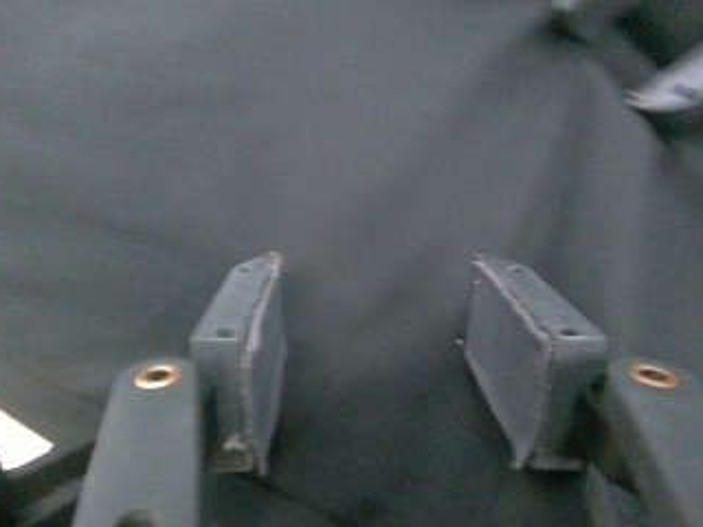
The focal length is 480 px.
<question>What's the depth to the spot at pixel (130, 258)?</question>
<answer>10.7cm</answer>
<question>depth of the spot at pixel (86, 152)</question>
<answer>12.0cm</answer>
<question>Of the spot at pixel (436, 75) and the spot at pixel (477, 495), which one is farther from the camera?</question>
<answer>The spot at pixel (436, 75)</answer>
